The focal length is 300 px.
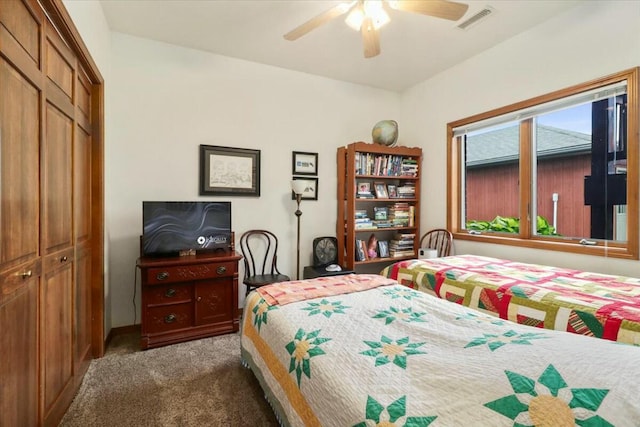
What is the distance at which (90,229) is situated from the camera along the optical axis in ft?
7.23

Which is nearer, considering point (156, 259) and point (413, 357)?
point (413, 357)

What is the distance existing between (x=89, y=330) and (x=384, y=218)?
299cm

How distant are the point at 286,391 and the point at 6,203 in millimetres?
1240

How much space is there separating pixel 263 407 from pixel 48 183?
5.28 ft

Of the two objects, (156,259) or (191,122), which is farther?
(191,122)

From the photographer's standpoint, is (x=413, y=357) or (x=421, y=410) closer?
(x=421, y=410)

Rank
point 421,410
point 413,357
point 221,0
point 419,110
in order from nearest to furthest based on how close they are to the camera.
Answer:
point 421,410, point 413,357, point 221,0, point 419,110

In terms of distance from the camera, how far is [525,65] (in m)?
2.75

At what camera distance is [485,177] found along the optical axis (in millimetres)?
3312

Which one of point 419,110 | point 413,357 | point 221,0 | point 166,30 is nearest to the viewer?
point 413,357

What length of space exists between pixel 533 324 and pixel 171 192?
119 inches

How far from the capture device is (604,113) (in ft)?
7.91

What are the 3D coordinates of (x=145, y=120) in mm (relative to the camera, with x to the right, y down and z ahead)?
(-1618, -862, 2820)

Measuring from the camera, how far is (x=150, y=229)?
8.36ft

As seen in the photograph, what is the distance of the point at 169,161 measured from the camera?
2.91 m

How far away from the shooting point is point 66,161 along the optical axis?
1.70 meters

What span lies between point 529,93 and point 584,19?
593 mm

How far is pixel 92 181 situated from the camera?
2.24 metres

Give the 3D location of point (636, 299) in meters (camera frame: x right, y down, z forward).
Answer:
(1.65, 0.45, 1.59)

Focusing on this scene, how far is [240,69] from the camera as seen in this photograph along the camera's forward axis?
3217mm

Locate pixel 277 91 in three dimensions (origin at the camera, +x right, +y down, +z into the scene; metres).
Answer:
(-0.47, -1.36, 3.39)

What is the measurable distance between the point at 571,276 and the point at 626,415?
172 cm
